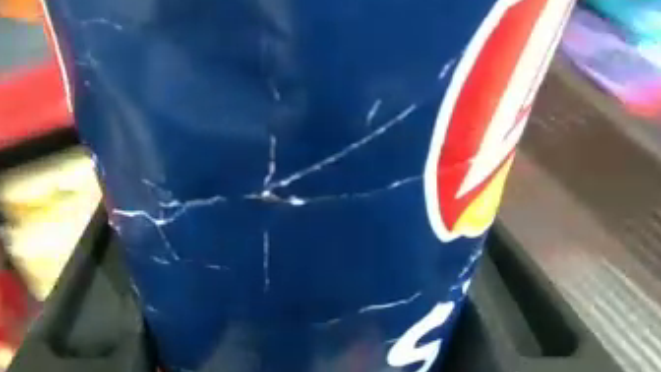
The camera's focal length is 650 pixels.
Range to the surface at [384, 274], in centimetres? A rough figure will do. Its depth is about 7 centimetres.
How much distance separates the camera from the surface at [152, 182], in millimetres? Depth: 60 millimetres.
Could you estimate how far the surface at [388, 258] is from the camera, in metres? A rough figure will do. About 0.07 metres from the camera.
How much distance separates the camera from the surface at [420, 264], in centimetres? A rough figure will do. The surface at [420, 264] sits about 7 centimetres away.
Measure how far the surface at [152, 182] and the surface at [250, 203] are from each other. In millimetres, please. The distance is about 10 millimetres.
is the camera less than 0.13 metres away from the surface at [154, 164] yes
